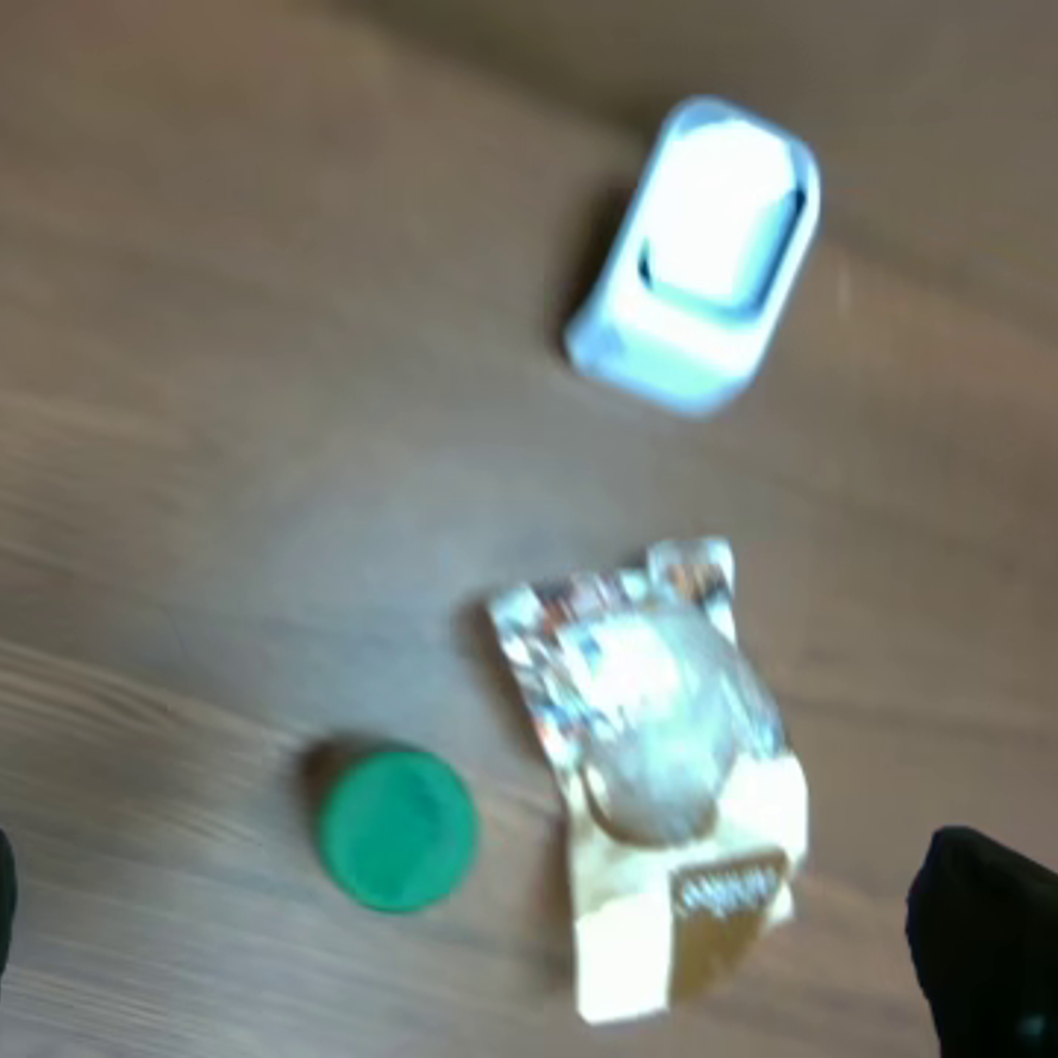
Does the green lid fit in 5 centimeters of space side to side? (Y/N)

N

